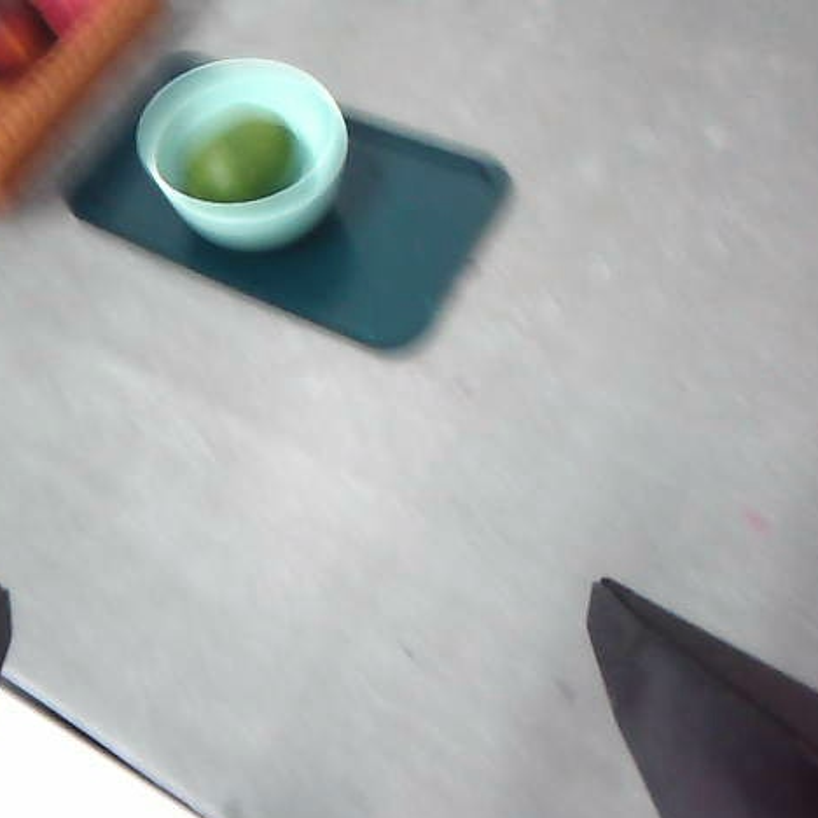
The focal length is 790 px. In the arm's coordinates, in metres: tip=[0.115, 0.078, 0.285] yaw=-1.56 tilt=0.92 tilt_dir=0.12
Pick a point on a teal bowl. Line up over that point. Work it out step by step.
Teal bowl: pixel (201, 100)
Where the gripper would land: (379, 795)
Gap right in the picture ≈ -0.090 m
Gap up in the picture ≈ 0.391 m
Picture right, in the arm's axes = (cos(yaw), sin(yaw)) = (cos(-1.56), sin(-1.56)) = (0.011, -1.000)
Picture up, in the arm's axes = (-sin(yaw), cos(yaw)) = (1.000, 0.011)
Move = gap right × picture right + gap up × picture up = -0.090 × (0.011, -1.000) + 0.391 × (1.000, 0.011) = (0.390, 0.094) m
Target = tip + move = (0.115, 0.078) + (0.390, 0.094) = (0.505, 0.172) m
Length of the move = √(0.390² + 0.094²) = 0.401 m
Lined up to begin with (within 0.02 m)? 0.401 ≥ 0.02, so no
